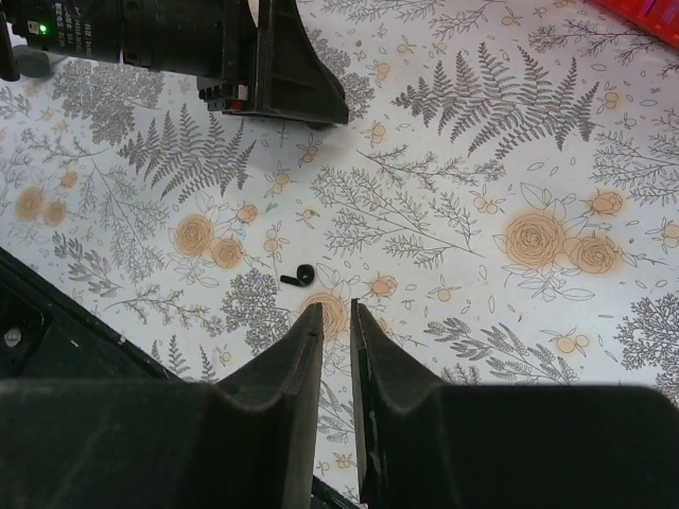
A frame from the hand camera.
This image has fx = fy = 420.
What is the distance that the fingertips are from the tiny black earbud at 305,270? About 196 millimeters.
